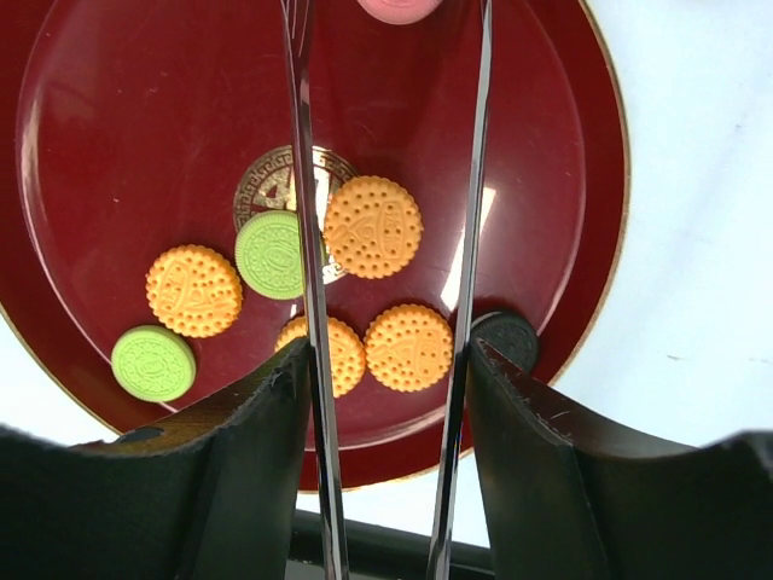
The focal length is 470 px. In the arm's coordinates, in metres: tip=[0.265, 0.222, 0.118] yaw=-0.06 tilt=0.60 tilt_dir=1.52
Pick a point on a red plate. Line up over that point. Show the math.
Red plate: at (153, 99)
Going straight down, the gripper lands at: (392, 276)
Error right in the picture: about -0.109 m
Error up in the picture: about 0.084 m
Picture right, in the arm's axes = (cos(yaw), sin(yaw)) = (cos(-0.06), sin(-0.06)) = (0.998, -0.060)
Picture up, in the arm's axes = (-sin(yaw), cos(yaw)) = (0.060, 0.998)
Move = error right * picture right + error up * picture up = -0.109 * (0.998, -0.060) + 0.084 * (0.060, 0.998) = (-0.104, 0.090) m
Target = tip + move = (0.265, 0.222) + (-0.104, 0.090) = (0.161, 0.312) m
Distance to move = sqrt((-0.104)^2 + 0.090^2) = 0.138 m
Lined up before the move (within 0.02 m)? 0.138 >= 0.02, so no
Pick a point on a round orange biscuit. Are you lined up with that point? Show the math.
Round orange biscuit: at (195, 286)
Going straight down, the gripper lands at: (392, 276)
Error right in the picture: about -0.099 m
Error up in the picture: about -0.004 m
Picture right, in the arm's axes = (cos(yaw), sin(yaw)) = (cos(-0.06), sin(-0.06)) = (0.998, -0.060)
Picture up, in the arm's axes = (-sin(yaw), cos(yaw)) = (0.060, 0.998)
Move = error right * picture right + error up * picture up = -0.099 * (0.998, -0.060) + (-0.004) * (0.060, 0.998) = (-0.099, 0.002) m
Target = tip + move = (0.265, 0.222) + (-0.099, 0.002) = (0.166, 0.224) m
Distance to move = sqrt((-0.099)^2 + 0.002^2) = 0.099 m
Lined up (within 0.02 m)? 0.099 >= 0.02, so no
